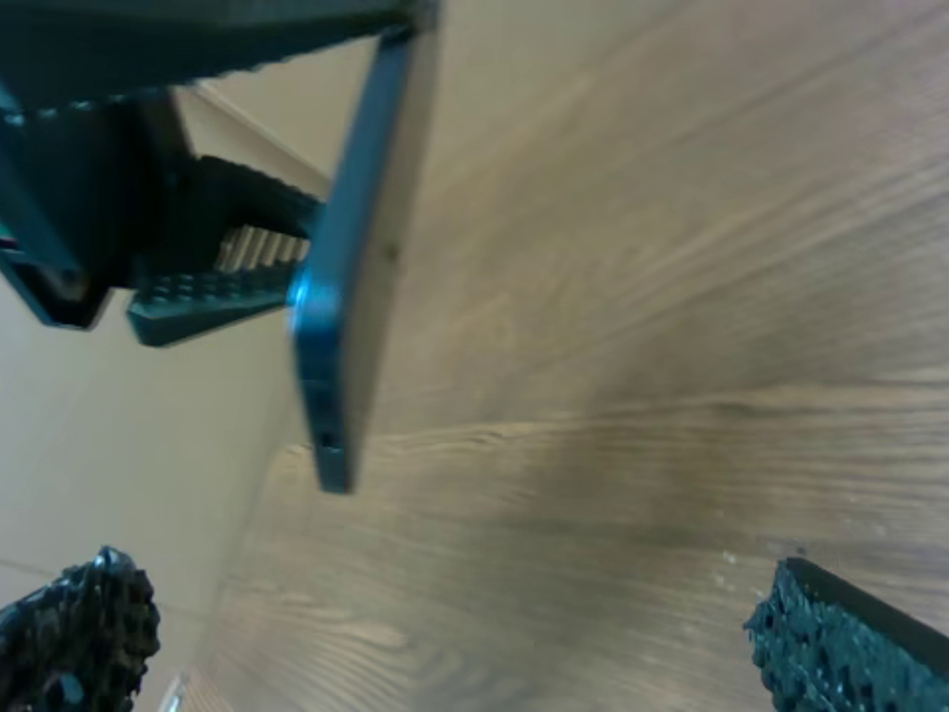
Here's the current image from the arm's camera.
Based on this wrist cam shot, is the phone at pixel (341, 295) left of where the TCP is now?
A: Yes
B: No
A

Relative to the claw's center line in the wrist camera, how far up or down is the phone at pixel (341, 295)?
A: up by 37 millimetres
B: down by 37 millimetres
A

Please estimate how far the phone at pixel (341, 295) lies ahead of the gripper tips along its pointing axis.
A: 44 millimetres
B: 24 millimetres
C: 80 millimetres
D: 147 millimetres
B

